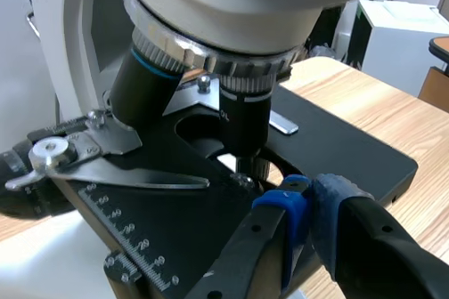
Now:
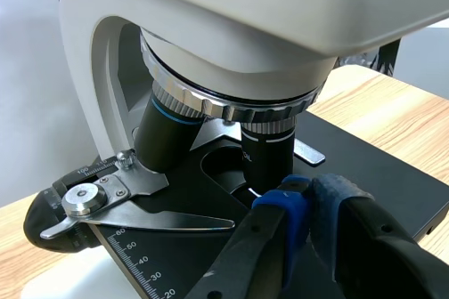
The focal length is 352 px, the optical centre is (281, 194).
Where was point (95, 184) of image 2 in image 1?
[65, 139]
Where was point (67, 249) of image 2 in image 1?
[27, 215]
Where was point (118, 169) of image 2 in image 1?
[88, 128]
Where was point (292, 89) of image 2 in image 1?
[274, 42]
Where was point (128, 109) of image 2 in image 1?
[100, 70]
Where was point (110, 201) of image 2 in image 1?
[81, 157]
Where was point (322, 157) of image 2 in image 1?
[295, 127]
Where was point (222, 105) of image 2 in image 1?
[204, 55]
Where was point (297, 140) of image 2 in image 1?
[272, 109]
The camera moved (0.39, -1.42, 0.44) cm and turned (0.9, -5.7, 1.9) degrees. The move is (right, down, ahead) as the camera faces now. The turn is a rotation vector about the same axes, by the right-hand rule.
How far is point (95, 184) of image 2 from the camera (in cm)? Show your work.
Same point in image 1: (65, 139)
Lens distortion: small
Corrected for the turn = (65, 139) rotated by (-0.9, 5.7, -1.9) degrees = (109, 154)
Parallax in y = 154 - 184 = -30 px
Pixels from centre = 154 - 194 = -40 px
Depth = (focal length · move down - pixels from centre · move ahead) / parallax = (352 · (-1.42) - (-40) · 0.44) / (-30) = (-499.84 - (-17.6)) / (-30) = -482.24 / (-30) = 16.1 cm
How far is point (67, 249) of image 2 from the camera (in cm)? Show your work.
Same point in image 1: (27, 215)
Lens distortion: small
Corrected for the turn = (27, 215) rotated by (-0.9, 5.7, -1.9) degrees = (77, 226)
Parallax in y = 226 - 249 = -23 px
Pixels from centre = 226 - 194 = 32 px
Depth = (focal length · move down - pixels from centre · move ahead) / parallax = (352 · (-1.42) - 32 · 0.44) / (-23) = (-499.84 - 14.08) / (-23) = -513.92 / (-23) = 22.3 cm
